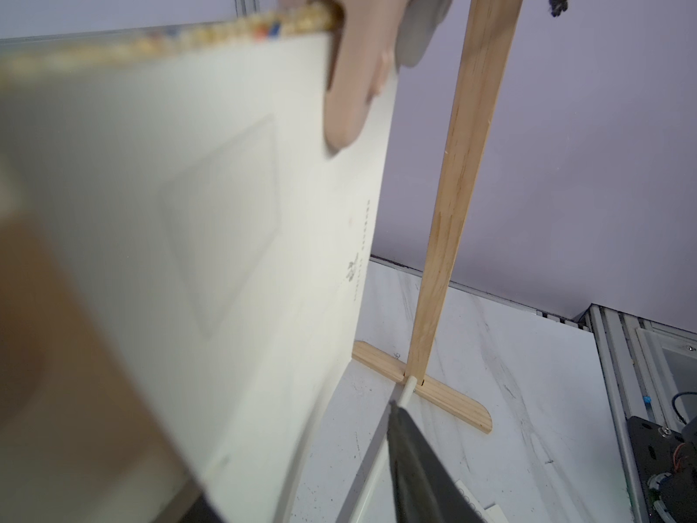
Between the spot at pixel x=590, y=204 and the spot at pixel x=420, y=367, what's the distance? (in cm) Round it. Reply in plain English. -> The distance of the spot at pixel x=590, y=204 from the spot at pixel x=420, y=367 is about 37 centimetres.
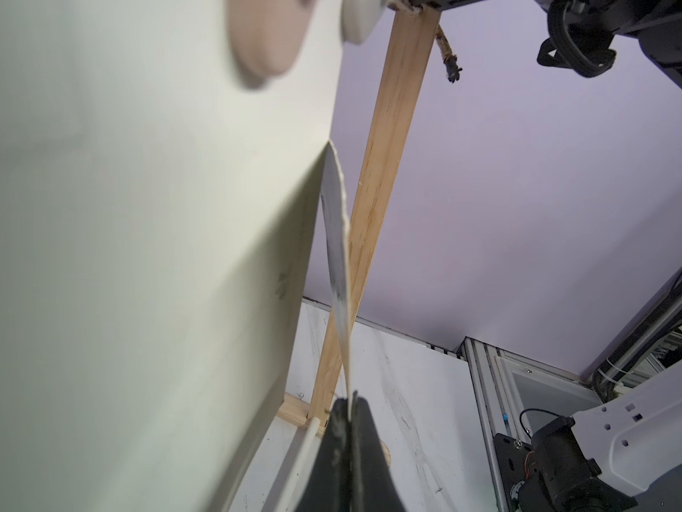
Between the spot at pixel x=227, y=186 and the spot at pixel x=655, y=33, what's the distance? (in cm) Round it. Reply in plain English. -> The distance of the spot at pixel x=227, y=186 from the spot at pixel x=655, y=33 is about 26 centimetres.
